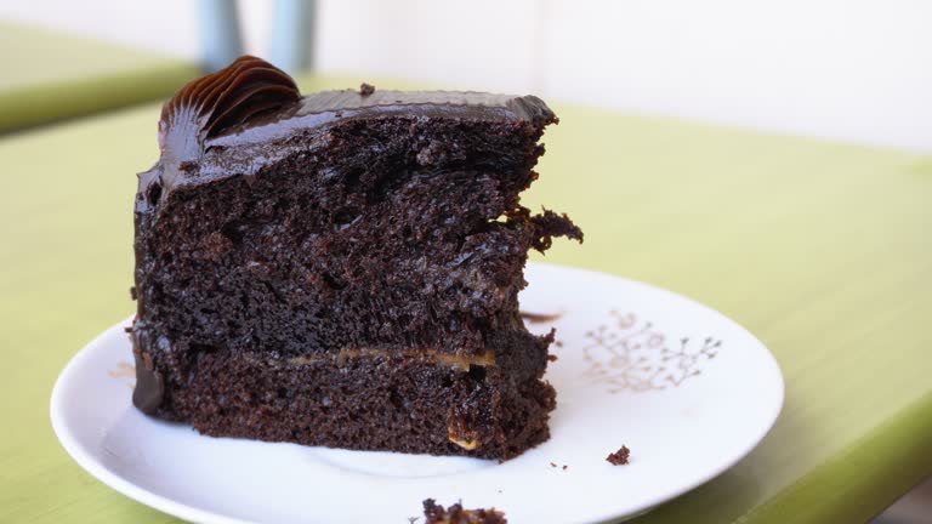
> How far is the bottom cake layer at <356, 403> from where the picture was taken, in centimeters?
42.7 centimeters
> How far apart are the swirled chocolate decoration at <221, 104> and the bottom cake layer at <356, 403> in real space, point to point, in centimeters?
8.1 centimeters
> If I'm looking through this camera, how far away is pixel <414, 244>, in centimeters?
41.1 centimeters
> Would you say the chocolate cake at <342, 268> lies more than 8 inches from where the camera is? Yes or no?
yes
